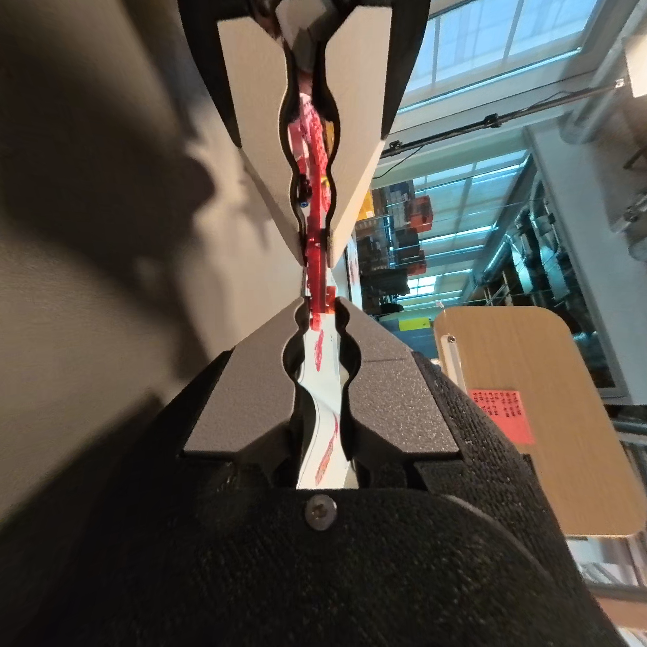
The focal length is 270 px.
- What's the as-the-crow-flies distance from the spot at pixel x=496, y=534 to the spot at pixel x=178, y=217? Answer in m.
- 0.15 m
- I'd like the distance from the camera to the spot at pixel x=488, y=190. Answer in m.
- 4.43 m
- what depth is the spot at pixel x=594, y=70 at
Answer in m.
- 2.72 m
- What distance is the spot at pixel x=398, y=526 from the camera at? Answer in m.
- 0.05 m
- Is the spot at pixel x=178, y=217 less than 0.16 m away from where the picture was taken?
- yep
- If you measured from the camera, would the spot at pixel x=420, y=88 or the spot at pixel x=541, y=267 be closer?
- the spot at pixel x=420, y=88
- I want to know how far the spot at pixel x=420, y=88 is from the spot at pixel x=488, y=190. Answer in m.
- 2.26 m
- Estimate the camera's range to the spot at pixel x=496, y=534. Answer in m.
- 0.05 m
